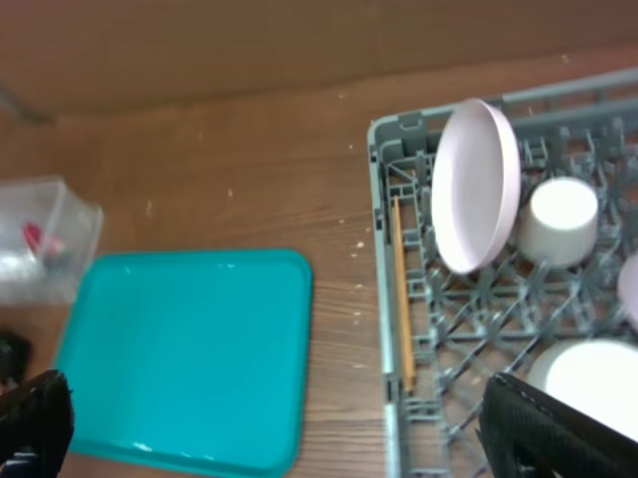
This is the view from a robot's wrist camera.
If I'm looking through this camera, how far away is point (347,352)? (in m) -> That's 0.56 meters.
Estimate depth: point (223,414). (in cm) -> Close to 56 centimeters.
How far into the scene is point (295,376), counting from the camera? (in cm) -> Maybe 56 centimeters.
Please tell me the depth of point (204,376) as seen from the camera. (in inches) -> Maybe 23 inches.
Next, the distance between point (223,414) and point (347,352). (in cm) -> Just about 18 centimeters.
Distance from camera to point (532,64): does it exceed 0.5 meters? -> yes
